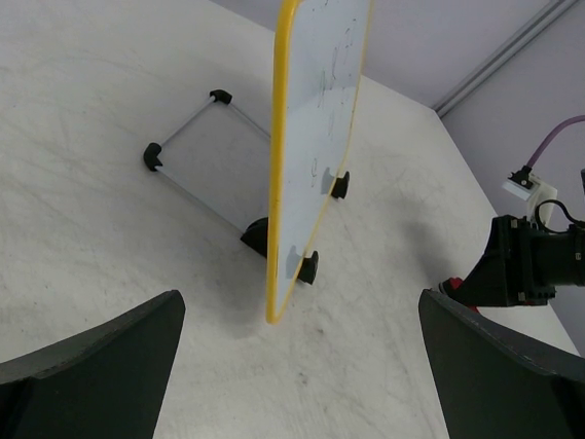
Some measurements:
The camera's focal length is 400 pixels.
In which direction and by how much should the end effector translate sideways to align with the whiteboard @ column 321, row 33?
=> Right 1.0 centimeters
In gripper-forward terms, how far away is the whiteboard @ column 321, row 33 from the tips?
=> 14.8 centimeters
